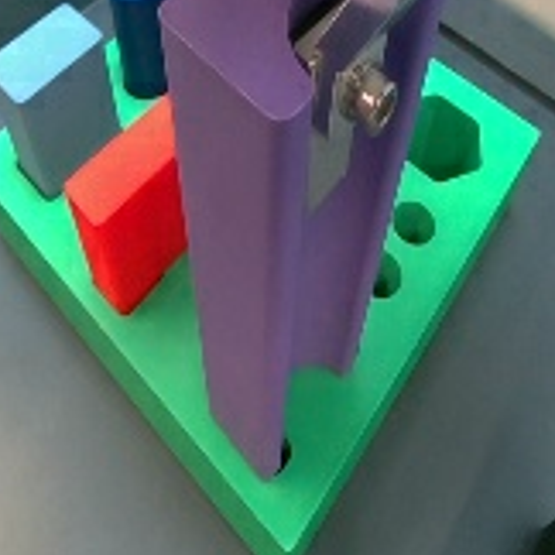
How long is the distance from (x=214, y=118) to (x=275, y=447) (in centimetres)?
11.7

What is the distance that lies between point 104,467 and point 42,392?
0.159 ft

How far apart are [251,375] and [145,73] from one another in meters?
0.17

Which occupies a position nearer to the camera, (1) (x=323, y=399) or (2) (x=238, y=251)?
(2) (x=238, y=251)

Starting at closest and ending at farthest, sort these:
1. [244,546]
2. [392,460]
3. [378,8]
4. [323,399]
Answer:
1. [378,8]
2. [323,399]
3. [244,546]
4. [392,460]

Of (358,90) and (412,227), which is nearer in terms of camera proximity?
(358,90)

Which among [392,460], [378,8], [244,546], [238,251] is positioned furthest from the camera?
[392,460]

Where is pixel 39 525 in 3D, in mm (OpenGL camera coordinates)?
(-114, -89, -254)

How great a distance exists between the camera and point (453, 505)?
10.59 inches

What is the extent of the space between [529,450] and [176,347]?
185mm

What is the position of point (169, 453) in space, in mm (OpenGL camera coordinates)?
(-55, -67, -272)

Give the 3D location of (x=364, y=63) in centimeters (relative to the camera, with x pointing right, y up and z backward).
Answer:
(1.9, 3.6, -11.8)

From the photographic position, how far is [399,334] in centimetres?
25.0

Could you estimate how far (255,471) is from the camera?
0.22 m

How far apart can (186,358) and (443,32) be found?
305 mm

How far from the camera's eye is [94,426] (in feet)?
0.90

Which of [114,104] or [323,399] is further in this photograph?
[114,104]

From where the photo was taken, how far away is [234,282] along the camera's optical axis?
0.15 metres

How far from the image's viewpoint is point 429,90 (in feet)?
1.05

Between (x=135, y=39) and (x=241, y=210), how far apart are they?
7.05 inches

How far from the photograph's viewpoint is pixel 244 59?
10.7cm

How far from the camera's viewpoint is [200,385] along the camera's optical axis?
234 millimetres

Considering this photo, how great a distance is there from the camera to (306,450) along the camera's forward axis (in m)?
0.23
